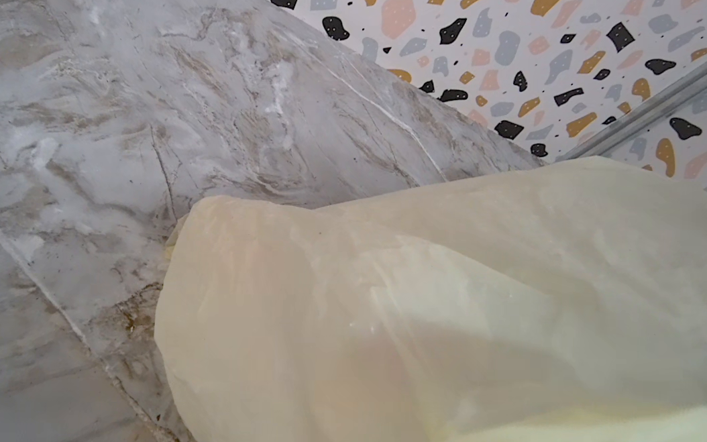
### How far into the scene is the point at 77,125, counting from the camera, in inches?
The depth is 12.2 in.

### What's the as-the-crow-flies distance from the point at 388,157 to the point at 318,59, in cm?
Best guess: 15.1 cm.

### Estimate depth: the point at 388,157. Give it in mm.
It's 599 mm away.

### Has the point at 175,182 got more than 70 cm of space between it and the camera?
no

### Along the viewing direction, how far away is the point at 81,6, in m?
It's 0.369 m away.

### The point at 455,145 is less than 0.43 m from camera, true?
no

